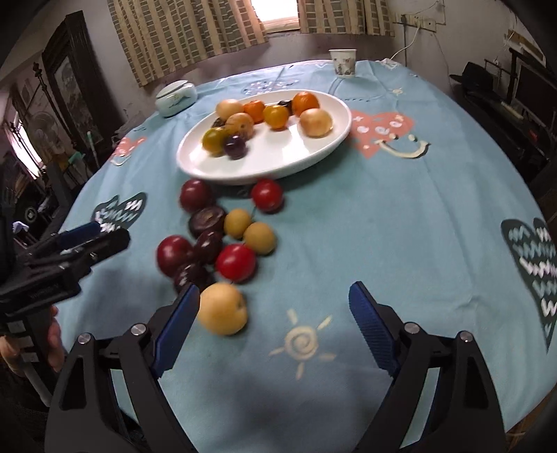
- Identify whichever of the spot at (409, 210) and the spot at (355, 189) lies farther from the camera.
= spot at (355, 189)
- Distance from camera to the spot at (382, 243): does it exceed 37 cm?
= no
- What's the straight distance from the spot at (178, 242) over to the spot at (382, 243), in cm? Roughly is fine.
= 18
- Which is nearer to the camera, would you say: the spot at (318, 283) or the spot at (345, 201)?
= spot at (318, 283)
